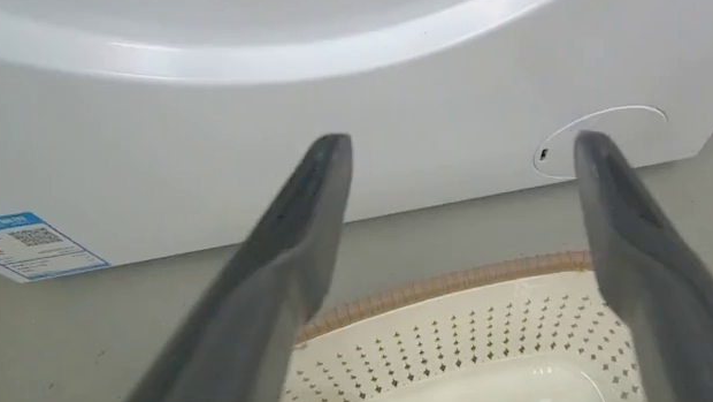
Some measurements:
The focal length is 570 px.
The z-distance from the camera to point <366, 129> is 38.8 centimetres.
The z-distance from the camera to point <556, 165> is 46.9 centimetres.
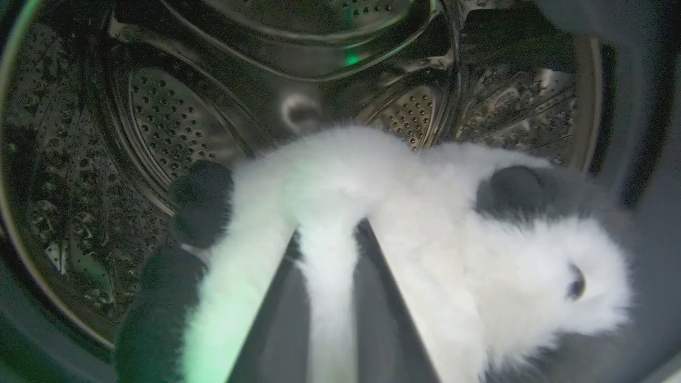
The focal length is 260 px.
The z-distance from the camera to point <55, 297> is 13.6 centimetres.
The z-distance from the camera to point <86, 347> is 14.5 centimetres.
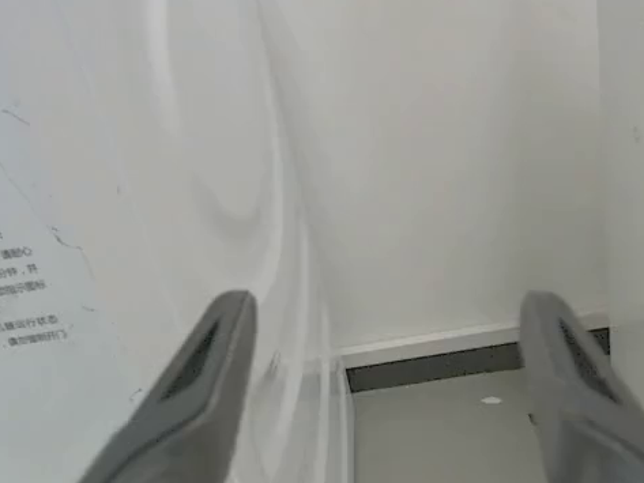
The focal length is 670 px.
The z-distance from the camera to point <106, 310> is 24.8 centimetres.
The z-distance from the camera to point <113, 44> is 29.9 centimetres.
